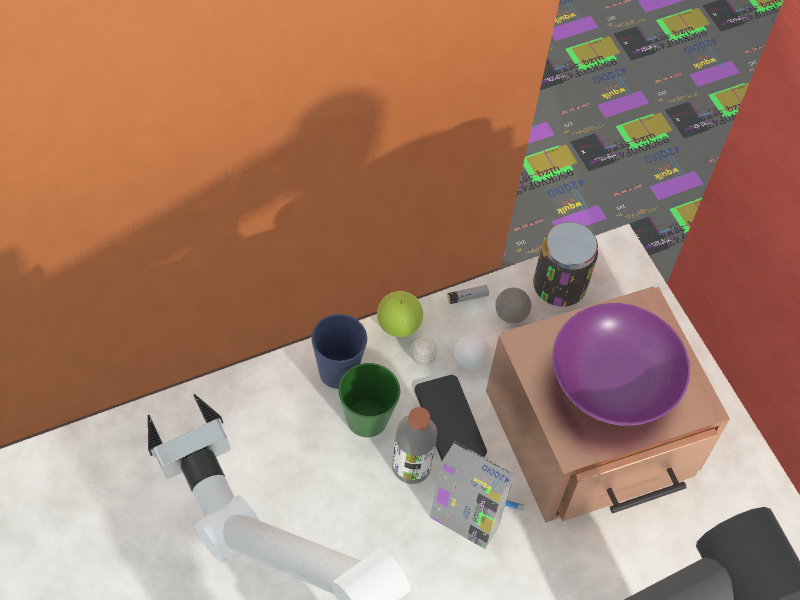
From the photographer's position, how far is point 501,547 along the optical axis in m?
2.078

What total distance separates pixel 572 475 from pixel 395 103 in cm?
75.4

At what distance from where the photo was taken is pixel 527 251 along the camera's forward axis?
10.184 ft

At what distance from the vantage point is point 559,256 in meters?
2.196

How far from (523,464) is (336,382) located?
1.007 ft

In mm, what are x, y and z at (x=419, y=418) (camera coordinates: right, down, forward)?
(27, 165, 1995)

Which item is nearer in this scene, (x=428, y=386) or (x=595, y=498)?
(x=595, y=498)

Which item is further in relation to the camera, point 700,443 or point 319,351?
point 319,351

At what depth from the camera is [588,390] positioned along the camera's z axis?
2019mm

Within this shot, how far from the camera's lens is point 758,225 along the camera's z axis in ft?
7.574

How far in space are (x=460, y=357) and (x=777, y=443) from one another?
0.659m

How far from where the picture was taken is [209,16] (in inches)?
80.64

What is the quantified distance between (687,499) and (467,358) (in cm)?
38.9

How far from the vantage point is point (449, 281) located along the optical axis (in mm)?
3034

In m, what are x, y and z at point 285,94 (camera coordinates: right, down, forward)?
(-0.181, -0.325, 2.271)

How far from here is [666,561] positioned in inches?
81.95

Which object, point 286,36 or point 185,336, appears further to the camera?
point 185,336
